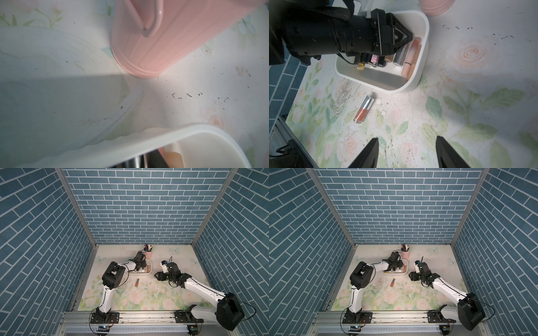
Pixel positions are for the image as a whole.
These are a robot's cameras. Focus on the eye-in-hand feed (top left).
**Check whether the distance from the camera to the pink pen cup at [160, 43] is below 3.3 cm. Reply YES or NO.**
NO

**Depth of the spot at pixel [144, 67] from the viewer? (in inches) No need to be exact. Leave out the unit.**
4

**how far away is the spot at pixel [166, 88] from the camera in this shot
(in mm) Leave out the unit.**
138

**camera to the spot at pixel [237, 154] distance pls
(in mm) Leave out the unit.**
69

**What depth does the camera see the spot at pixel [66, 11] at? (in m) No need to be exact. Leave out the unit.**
0.11

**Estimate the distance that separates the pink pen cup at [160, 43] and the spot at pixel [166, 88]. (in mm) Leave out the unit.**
82

